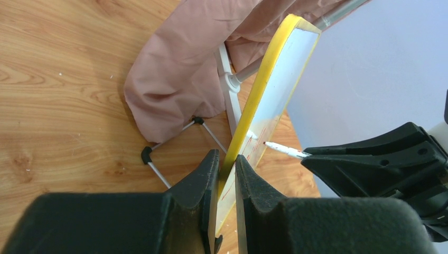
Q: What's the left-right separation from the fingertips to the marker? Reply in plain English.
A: In the left-right direction, the marker is displaced from the claw by 79 millimeters right.
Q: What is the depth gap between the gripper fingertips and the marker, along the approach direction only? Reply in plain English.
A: The marker lies ahead of the gripper tips, along the gripper axis, by 69 millimeters.
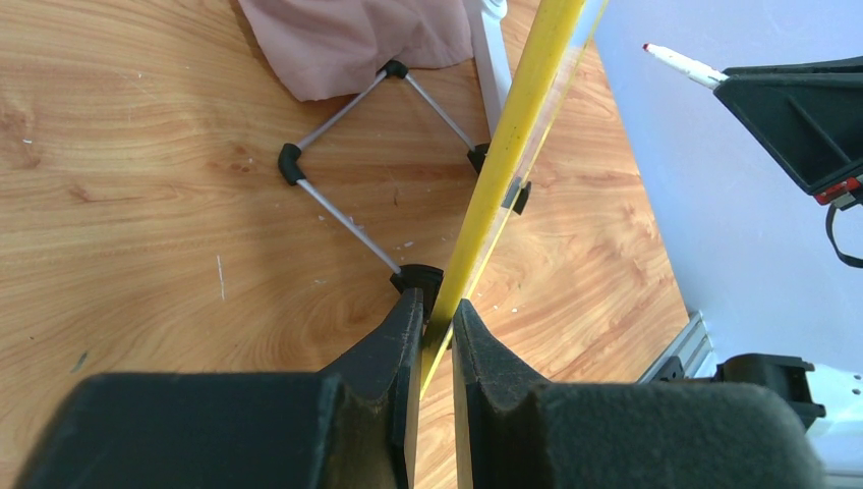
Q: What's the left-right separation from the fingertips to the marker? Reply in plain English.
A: In the left-right direction, the marker is displaced from the claw by 146 millimeters right.
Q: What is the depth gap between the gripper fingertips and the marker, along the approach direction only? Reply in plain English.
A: The marker lies ahead of the gripper tips, along the gripper axis, by 165 millimeters.
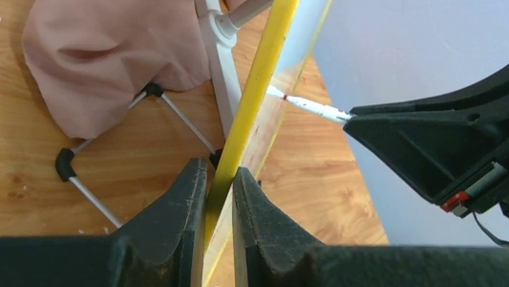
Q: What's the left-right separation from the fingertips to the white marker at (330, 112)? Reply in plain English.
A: In the left-right direction, the white marker at (330, 112) is displaced from the claw by 79 millimeters right.
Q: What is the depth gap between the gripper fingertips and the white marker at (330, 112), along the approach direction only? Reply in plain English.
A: The white marker at (330, 112) lies ahead of the gripper tips, along the gripper axis, by 120 millimeters.
